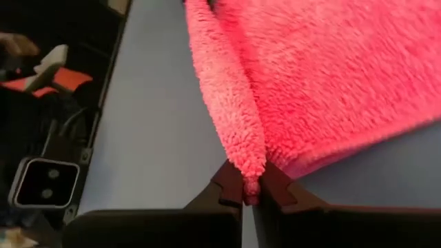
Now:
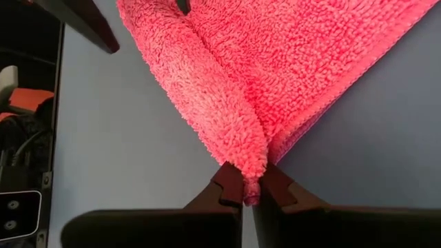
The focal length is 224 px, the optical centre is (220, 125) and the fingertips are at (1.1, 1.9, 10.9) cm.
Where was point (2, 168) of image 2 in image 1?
[50, 135]
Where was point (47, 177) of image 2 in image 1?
[87, 153]
